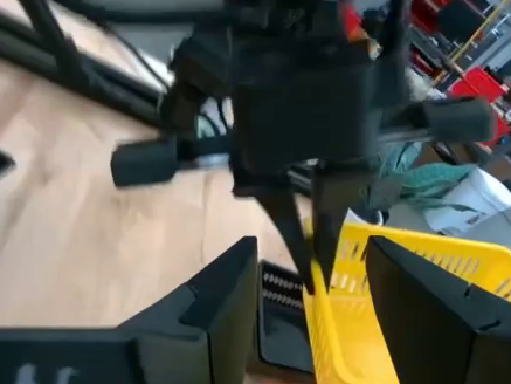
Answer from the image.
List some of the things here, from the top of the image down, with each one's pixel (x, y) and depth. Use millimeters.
- green plastic bag: [423, 186]; 538 mm
- black plastic tray: [283, 343]; 417 mm

